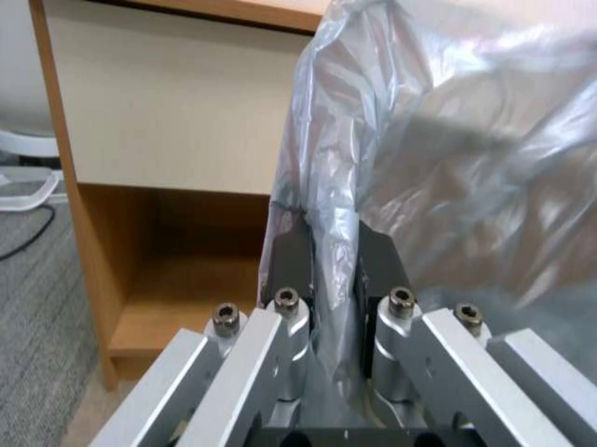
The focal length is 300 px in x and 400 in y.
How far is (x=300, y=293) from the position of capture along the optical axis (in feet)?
0.316

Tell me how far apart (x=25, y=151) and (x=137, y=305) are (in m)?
0.659

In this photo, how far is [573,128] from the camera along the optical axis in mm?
146

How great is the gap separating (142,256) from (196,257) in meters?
0.099

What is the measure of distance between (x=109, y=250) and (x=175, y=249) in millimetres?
190

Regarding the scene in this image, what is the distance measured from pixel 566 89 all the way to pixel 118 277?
0.534 meters

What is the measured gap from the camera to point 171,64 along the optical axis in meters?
0.313

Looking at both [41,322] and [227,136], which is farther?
[41,322]

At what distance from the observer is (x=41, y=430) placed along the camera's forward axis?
41.5cm

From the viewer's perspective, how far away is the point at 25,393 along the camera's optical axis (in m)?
0.447

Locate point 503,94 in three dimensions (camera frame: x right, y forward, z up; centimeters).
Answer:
(9.9, 14.2, 4.6)

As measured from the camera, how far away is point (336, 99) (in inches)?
4.82

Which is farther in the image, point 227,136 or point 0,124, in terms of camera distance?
point 0,124

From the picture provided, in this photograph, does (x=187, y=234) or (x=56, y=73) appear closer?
(x=56, y=73)

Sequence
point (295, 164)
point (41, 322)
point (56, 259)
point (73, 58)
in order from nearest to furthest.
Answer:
point (295, 164) → point (73, 58) → point (41, 322) → point (56, 259)

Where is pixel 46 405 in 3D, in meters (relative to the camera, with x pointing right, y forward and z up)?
(-0.370, 0.440, -0.204)

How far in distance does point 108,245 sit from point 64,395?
19.3 cm

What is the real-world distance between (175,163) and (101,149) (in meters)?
0.080

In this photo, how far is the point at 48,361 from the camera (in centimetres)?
49.0

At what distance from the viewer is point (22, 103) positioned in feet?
2.636

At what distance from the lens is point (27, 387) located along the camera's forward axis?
1.493 feet

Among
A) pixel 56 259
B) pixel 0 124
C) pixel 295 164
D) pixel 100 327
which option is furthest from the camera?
pixel 0 124

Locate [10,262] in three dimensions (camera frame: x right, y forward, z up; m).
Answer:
(-0.612, 0.635, -0.065)
